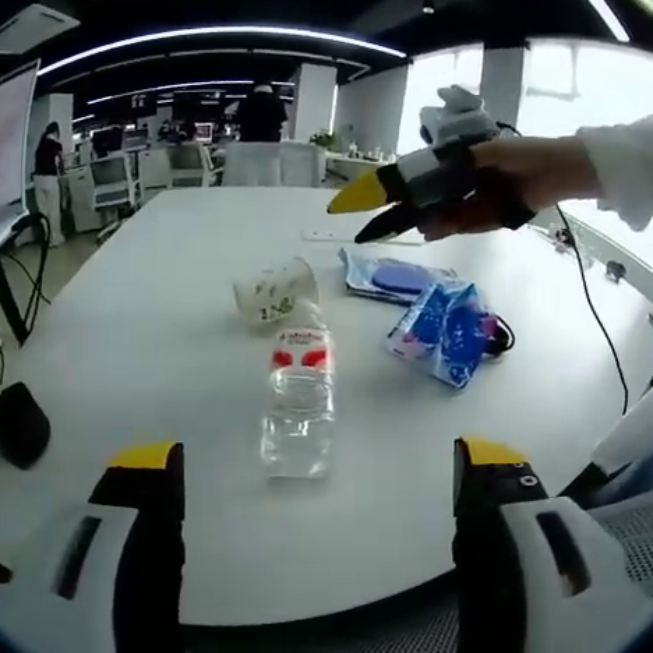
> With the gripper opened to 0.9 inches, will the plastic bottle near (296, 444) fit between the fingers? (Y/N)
N.
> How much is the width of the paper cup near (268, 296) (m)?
0.055 metres.
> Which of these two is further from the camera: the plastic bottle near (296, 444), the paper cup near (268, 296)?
The paper cup.
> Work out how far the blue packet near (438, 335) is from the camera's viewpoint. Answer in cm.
29.1 centimetres.
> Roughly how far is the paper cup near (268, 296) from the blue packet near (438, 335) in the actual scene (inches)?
7.3 inches.
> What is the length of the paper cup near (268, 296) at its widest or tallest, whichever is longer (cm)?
8.8 centimetres.
